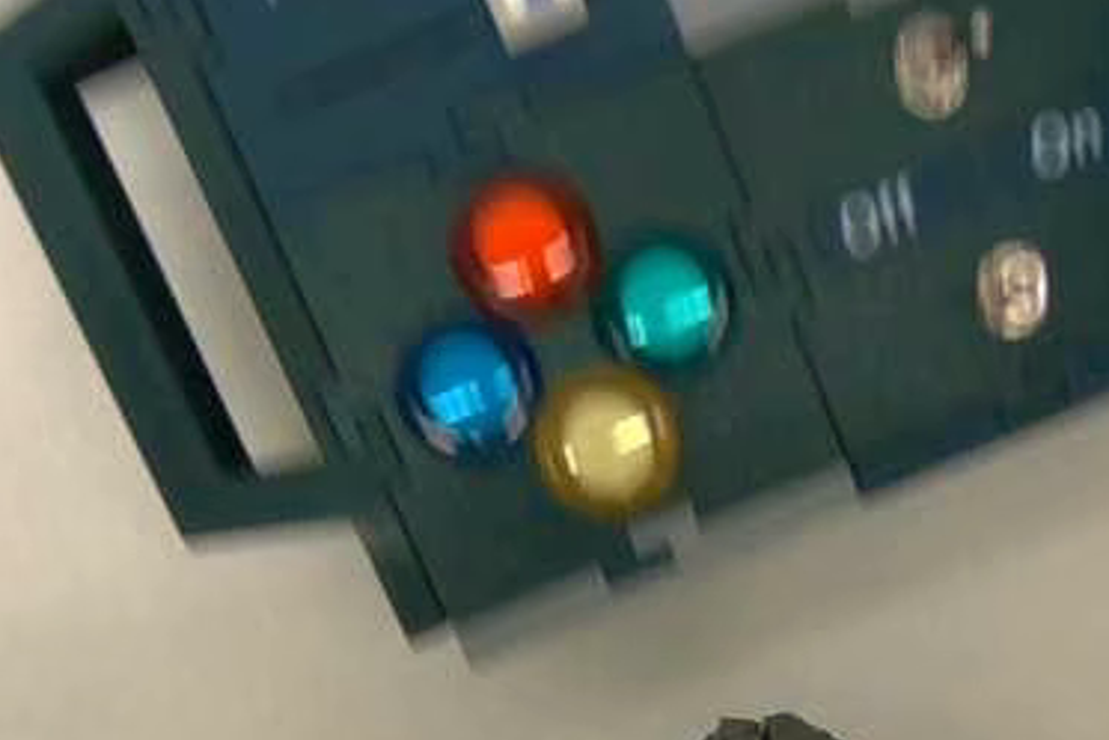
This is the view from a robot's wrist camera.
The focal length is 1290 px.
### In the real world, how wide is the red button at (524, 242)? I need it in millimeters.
29 mm or so.

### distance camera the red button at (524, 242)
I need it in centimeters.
It's 27.5 cm away.

